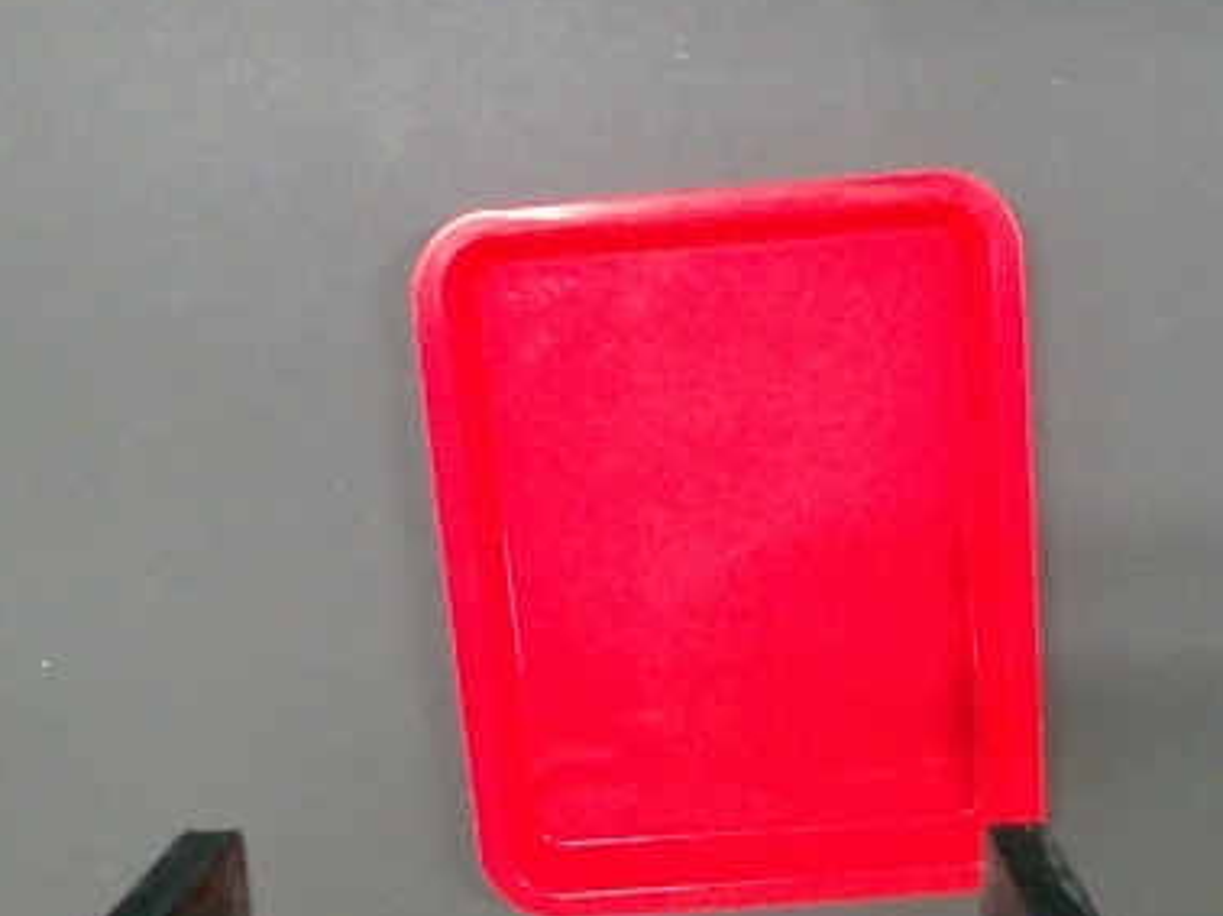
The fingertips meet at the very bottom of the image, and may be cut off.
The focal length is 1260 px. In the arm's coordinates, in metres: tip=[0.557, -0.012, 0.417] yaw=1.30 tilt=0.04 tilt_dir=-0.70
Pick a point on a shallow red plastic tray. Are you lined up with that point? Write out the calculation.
Shallow red plastic tray: at (729, 412)
Where the gripper would land: (694, 455)
Offset right in the image: about 0.016 m
Offset up in the image: about 0.019 m
Image right, in the arm's axes = (cos(yaw), sin(yaw)) = (cos(1.30), sin(1.30)) = (0.267, 0.964)
Image up, in the arm's axes = (-sin(yaw), cos(yaw)) = (-0.964, 0.267)
Move = offset right * image right + offset up * image up = 0.016 * (0.267, 0.964) + 0.019 * (-0.964, 0.267) = (-0.014, 0.020) m
Goal = tip + move = (0.557, -0.012) + (-0.014, 0.020) = (0.543, 0.008) m
Length of the move = sqrt((-0.014)^2 + 0.020^2) = 0.024 m
Lined up (within 0.02 m)? 0.024 >= 0.02, so no
